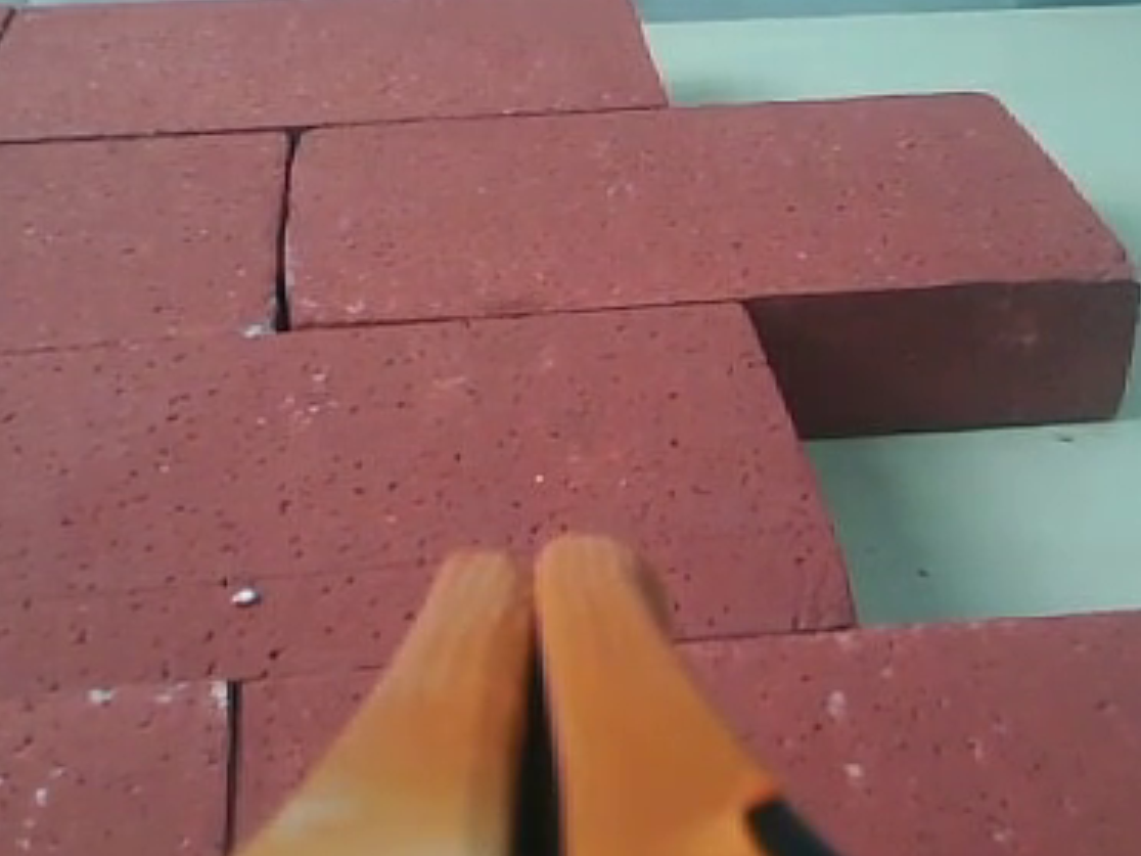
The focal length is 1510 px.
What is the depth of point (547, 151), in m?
0.473
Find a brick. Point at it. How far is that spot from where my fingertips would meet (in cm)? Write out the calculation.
Where the fingertips would meet: pixel (542, 659), depth ≈ 12.0 cm
Brick: pixel (930, 283), depth ≈ 40.6 cm
Ahead = object depth - fingertip depth = 40.6 - 12.0 = 28.6 cm
Right of the fingertips ≈ 10.3 cm
Down from the fingertips ≈ -2.5 cm
Total distance = √(ahead² + right² + down²) = √(28.6² + 10.3² + (-2.5)²) = 30.5 cm
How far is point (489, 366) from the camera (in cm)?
37.5
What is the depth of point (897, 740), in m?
0.275
